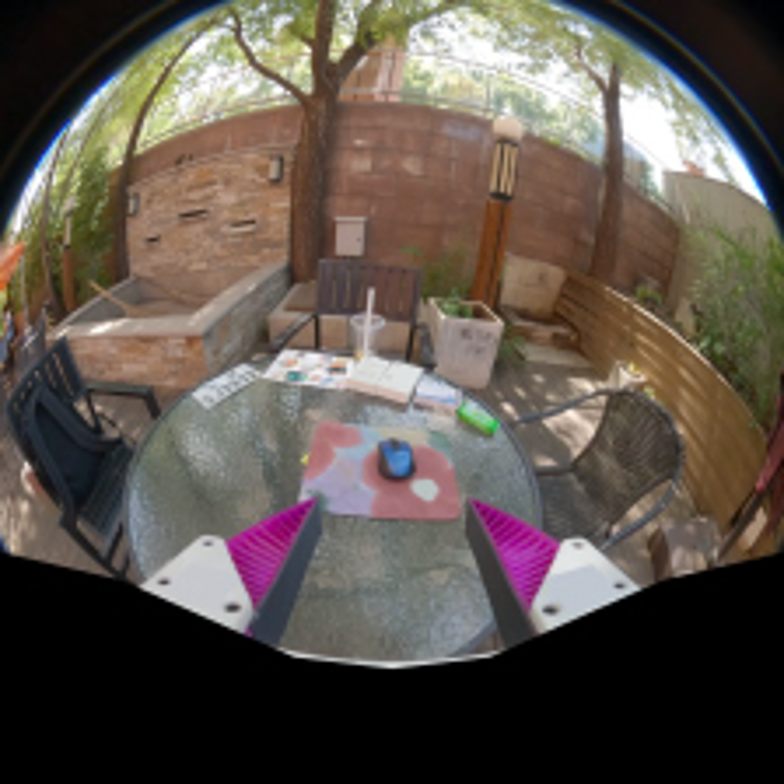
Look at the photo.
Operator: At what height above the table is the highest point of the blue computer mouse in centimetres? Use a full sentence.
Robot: The top of the blue computer mouse is 3.5 cm above the table.
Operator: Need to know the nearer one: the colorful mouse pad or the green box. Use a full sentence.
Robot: Between the green box and the colorful mouse pad, the nearer to the camera turns out to be the colorful mouse pad.
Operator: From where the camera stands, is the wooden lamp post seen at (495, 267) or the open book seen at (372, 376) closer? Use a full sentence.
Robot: Of the wooden lamp post seen at (495, 267) and the open book seen at (372, 376), nearest the camera position is the open book.
